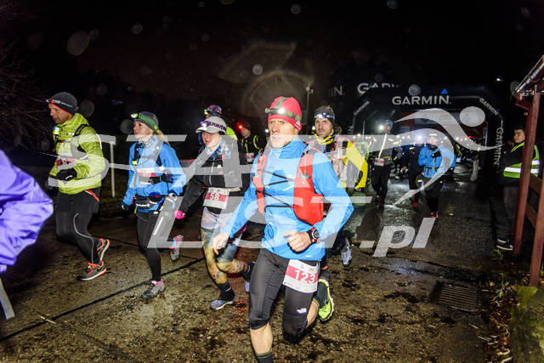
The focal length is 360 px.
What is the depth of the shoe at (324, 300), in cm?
244.0
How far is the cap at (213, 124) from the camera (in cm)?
287.0
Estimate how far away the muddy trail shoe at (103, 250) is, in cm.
375.0
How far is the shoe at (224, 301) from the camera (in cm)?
303.0
